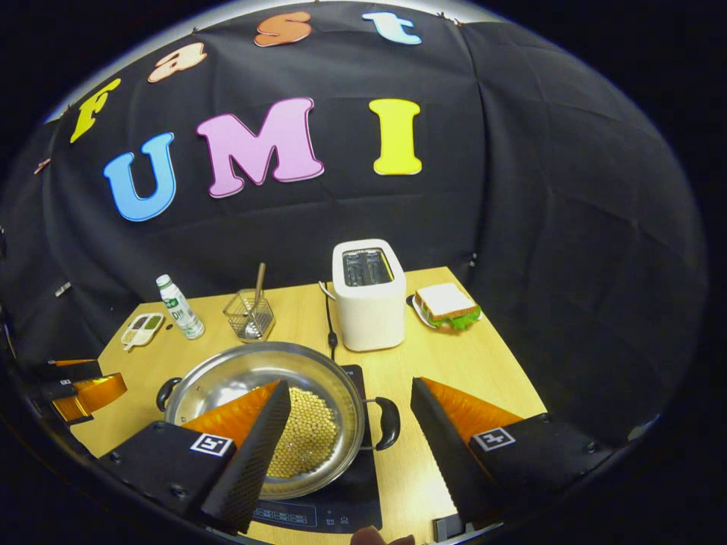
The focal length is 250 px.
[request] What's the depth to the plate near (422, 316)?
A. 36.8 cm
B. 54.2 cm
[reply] B.
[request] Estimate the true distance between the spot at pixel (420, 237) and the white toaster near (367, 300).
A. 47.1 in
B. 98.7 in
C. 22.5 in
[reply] C.
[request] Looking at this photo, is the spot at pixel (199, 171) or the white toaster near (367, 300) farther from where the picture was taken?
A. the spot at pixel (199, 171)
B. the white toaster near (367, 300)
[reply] A.
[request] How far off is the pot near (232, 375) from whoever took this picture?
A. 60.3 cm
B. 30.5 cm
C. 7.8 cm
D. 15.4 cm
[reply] B.
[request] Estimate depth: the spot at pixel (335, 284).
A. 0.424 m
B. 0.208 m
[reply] A.
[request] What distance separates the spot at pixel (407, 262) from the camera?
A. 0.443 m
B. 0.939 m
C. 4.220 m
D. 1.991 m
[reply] B.
